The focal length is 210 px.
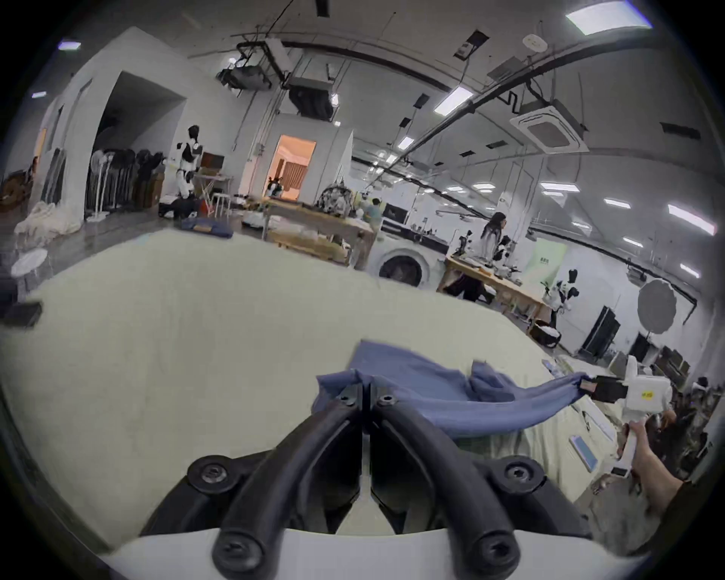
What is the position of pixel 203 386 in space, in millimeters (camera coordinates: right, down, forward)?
(-238, 144, 243)

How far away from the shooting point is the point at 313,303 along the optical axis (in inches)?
24.18

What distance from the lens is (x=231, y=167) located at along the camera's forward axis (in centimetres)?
446.3

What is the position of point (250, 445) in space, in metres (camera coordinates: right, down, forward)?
(-0.144, 0.199, 0.205)

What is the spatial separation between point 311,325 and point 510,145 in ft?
29.453

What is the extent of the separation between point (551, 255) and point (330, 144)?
661.7cm

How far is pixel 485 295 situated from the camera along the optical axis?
4.186 m

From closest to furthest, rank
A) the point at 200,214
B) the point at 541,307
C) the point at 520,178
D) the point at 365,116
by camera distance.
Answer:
the point at 541,307
the point at 200,214
the point at 520,178
the point at 365,116

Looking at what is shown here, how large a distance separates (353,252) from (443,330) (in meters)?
1.232

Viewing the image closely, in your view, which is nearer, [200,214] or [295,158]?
[200,214]

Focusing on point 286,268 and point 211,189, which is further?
point 211,189

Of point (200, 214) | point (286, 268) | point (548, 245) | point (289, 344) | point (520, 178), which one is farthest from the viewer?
point (520, 178)

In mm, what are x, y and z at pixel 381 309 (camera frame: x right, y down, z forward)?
(65, 67, 739)

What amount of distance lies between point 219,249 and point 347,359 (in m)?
0.626

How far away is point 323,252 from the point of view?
1.731 m

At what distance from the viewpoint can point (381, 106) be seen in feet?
20.459

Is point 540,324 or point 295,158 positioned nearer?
point 540,324

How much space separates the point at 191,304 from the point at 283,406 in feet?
1.025

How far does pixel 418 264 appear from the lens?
1653mm

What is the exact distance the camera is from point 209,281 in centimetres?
48.0

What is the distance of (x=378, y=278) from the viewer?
3.568ft

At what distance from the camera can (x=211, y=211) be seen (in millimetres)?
3343

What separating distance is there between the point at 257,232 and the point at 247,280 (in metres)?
3.234
